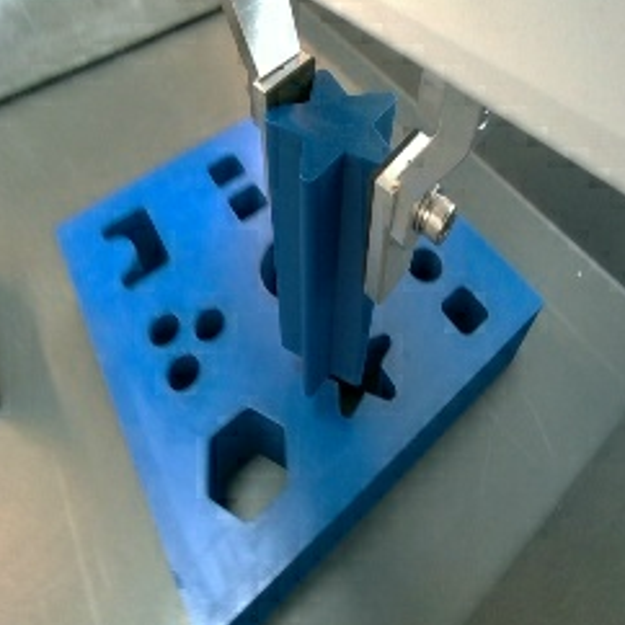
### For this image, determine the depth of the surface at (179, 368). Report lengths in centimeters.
Approximately 24 cm

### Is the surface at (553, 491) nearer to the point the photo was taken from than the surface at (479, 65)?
No

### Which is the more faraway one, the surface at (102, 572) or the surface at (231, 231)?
The surface at (231, 231)

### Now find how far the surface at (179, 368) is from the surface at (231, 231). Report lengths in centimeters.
Approximately 8 cm

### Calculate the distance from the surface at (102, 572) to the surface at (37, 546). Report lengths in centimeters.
Approximately 4 cm

